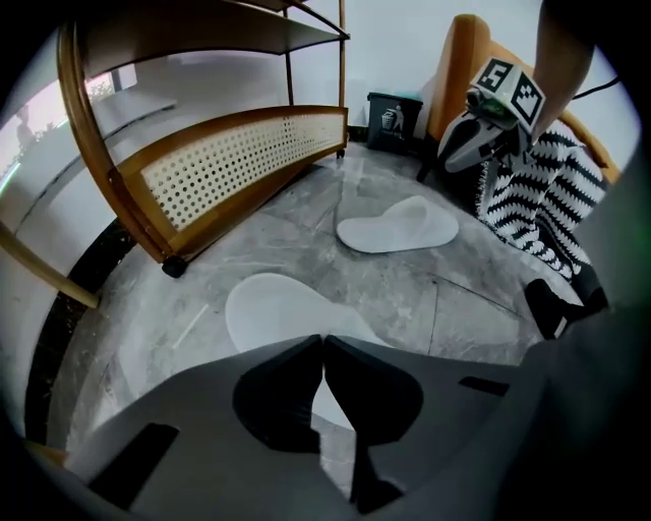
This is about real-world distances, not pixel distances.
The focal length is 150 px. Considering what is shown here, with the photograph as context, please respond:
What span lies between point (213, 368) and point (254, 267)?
18.7 centimetres

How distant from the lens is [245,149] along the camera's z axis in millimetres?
220

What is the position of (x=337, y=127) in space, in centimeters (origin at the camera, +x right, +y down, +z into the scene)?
(4.4, -44.3, 41.8)

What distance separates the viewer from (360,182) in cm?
41.3

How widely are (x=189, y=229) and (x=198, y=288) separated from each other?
0.095m

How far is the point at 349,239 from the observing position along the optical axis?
0.794ft

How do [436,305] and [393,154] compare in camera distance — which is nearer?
[436,305]

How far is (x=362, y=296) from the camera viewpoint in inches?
7.69

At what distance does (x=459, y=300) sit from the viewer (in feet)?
0.604

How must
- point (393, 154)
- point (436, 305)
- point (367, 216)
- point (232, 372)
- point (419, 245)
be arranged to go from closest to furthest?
point (232, 372) → point (436, 305) → point (419, 245) → point (367, 216) → point (393, 154)

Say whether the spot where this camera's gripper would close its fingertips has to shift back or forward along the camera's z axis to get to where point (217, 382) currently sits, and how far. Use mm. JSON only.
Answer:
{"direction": "back", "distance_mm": 67}

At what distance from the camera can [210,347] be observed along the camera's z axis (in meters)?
0.148

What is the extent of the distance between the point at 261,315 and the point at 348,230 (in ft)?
0.612

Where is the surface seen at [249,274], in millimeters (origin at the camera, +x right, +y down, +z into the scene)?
(-111, 21, 217)

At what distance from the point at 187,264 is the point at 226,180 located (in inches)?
6.50

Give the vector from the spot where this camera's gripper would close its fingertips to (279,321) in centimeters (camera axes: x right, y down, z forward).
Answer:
(-6.0, 1.7, 5.8)

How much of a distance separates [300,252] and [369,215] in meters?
0.171

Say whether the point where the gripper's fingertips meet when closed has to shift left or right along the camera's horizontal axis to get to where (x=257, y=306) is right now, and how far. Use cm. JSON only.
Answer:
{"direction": "left", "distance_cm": 8.9}

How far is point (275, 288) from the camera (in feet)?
0.628

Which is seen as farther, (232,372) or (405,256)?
(405,256)

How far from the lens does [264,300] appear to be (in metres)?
0.182

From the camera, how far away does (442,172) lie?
52.7cm

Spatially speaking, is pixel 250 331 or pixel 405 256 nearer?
pixel 250 331

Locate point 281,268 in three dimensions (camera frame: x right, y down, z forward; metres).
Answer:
(-0.064, 0.012, 0.224)

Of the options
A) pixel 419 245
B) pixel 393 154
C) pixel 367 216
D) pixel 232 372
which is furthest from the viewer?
pixel 393 154

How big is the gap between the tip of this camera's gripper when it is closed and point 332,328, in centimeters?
5.9

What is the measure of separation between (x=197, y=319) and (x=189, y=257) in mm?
117
